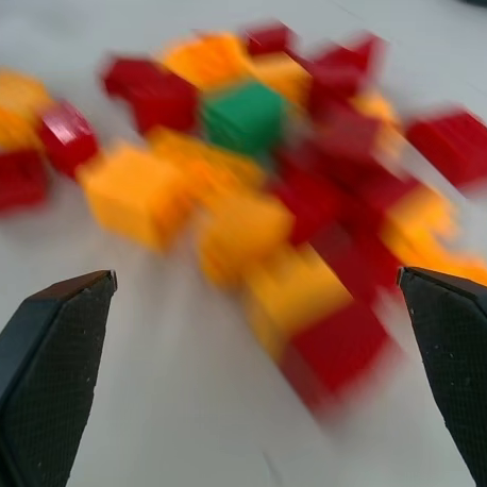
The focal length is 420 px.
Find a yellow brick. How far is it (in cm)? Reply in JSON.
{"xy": [135, 191], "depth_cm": 18.2}
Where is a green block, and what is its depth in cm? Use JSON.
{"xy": [244, 117], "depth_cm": 21.6}
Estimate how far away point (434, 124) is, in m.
0.23
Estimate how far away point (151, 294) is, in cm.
19.0
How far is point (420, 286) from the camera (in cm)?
9.5
